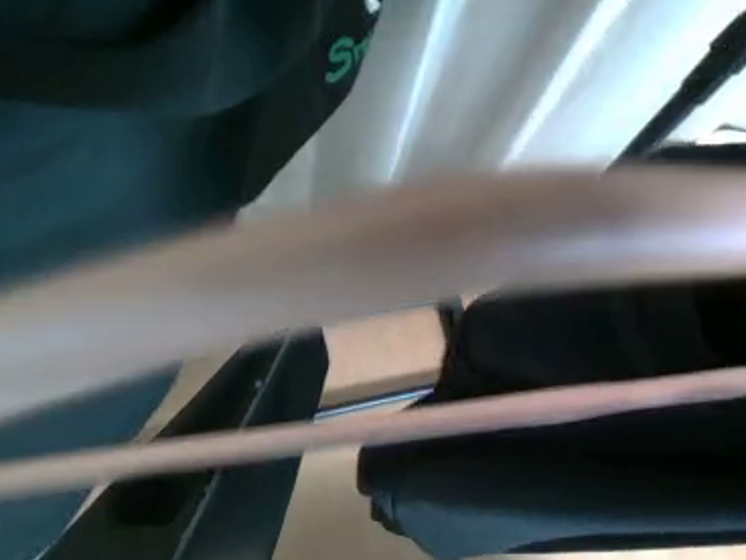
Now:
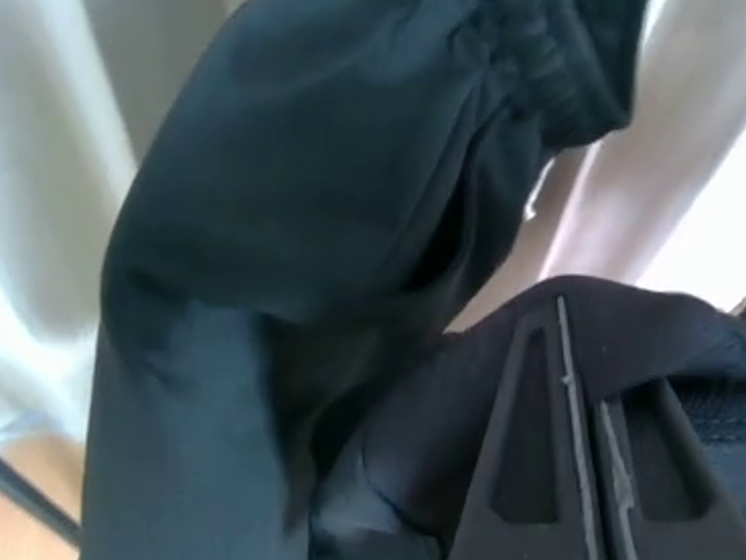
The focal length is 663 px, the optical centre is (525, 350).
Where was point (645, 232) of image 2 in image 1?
[532, 54]
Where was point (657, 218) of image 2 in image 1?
[545, 37]
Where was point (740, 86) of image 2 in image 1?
out of view
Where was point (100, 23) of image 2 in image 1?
out of view
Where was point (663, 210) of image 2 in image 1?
[552, 27]
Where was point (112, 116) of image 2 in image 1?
out of view
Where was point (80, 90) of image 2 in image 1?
out of view
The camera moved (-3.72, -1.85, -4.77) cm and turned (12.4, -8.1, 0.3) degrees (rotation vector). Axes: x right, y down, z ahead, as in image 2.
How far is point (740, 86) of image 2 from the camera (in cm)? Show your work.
In image 1: out of view, so can't triangulate
Estimated depth ≈ 63.3 cm
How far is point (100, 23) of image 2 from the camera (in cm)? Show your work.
In image 1: out of view, so can't triangulate
Estimated depth ≈ 46.4 cm
